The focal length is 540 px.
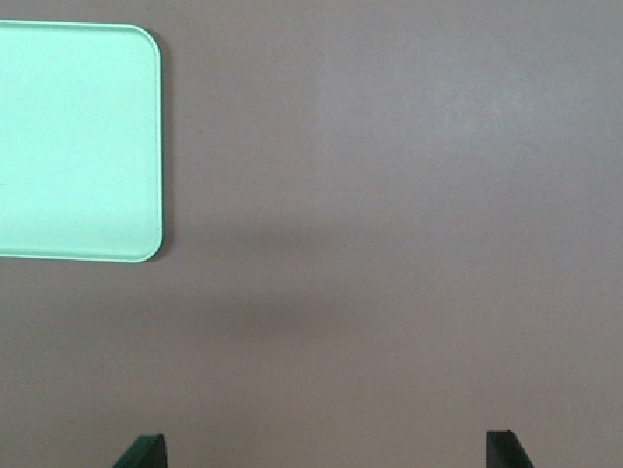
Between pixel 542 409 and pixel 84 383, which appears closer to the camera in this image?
pixel 542 409

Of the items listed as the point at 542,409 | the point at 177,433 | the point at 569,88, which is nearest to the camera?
the point at 569,88

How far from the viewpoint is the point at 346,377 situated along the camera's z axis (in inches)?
25.63

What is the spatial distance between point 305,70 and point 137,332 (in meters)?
0.369

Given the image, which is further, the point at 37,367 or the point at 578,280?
the point at 37,367

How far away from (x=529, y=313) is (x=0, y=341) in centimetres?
64.2

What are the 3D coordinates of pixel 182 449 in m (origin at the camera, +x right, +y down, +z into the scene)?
(-0.160, 0.269, 0.688)

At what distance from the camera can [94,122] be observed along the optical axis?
642mm

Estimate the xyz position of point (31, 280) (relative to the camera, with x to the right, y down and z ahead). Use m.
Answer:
(-0.334, 0.057, 0.679)

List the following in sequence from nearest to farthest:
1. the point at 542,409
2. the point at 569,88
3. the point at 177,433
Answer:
1. the point at 569,88
2. the point at 542,409
3. the point at 177,433

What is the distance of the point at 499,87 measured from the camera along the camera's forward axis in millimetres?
585

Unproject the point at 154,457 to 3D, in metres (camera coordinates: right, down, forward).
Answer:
(-0.040, 0.058, 0.143)

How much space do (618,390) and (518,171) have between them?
0.292 metres

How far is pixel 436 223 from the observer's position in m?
0.613

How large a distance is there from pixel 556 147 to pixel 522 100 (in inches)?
2.59

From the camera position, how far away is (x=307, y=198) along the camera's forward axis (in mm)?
627

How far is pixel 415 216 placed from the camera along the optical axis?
0.615 meters

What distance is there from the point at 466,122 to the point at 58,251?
49.8 centimetres

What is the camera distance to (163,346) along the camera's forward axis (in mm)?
672

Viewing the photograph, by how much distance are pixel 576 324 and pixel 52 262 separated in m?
0.626

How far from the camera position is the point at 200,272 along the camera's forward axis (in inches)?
25.74

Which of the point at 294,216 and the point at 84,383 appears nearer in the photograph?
the point at 294,216

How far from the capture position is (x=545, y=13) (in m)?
0.568
